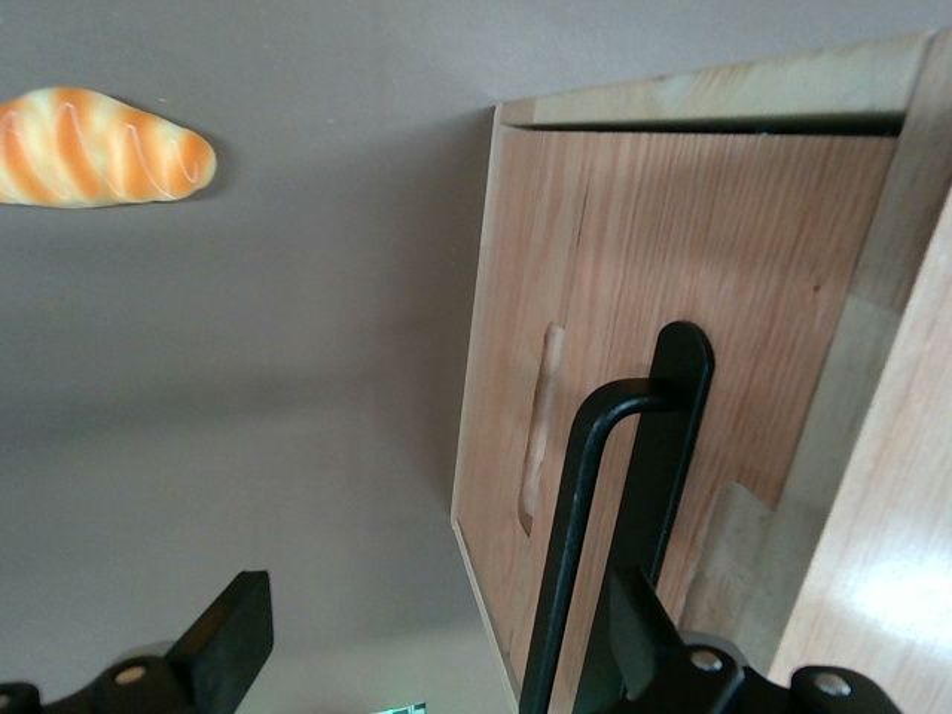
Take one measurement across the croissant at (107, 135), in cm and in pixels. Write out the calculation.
Real size ≈ 5.8 cm
Opposite edges: (107, 97), (107, 204)
Size in the image = 204 - 97 = 107 px
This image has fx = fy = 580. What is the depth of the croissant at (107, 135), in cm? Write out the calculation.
Depth = focal length * real size / size in the image = 580 * 5.8 / 107 = 31.4 cm
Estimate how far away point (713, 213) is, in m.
0.174
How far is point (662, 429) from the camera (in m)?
0.192
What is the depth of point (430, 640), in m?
0.547
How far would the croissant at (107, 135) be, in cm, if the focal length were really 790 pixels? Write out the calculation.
Depth = focal length * real size / size in the image = 790 * 5.8 / 107 = 42.8 cm
